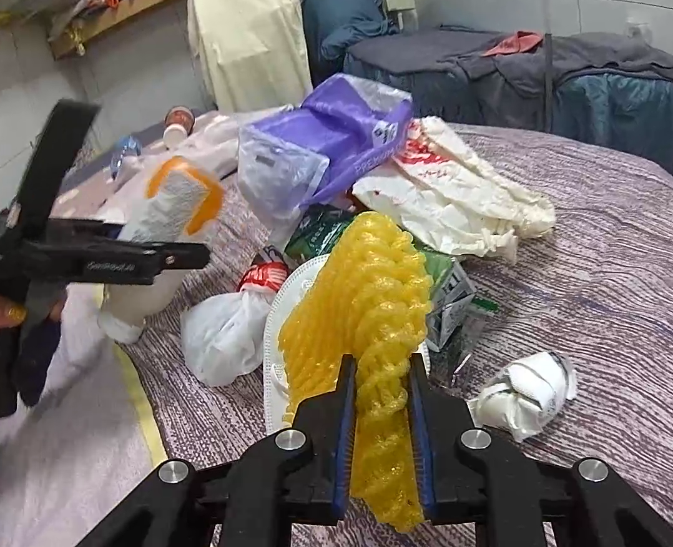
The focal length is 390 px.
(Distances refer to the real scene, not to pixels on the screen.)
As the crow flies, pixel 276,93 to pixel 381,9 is 1.434 meters.
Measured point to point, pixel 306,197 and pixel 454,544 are 0.204 meters apart.
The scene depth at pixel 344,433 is 0.081 meters.
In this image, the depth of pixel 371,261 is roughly 0.116 meters.
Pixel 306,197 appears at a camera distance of 0.236 meters.
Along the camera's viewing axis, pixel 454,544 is 0.120 meters out.
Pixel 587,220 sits 0.221 meters from the camera.
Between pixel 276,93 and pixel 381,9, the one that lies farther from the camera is pixel 381,9.
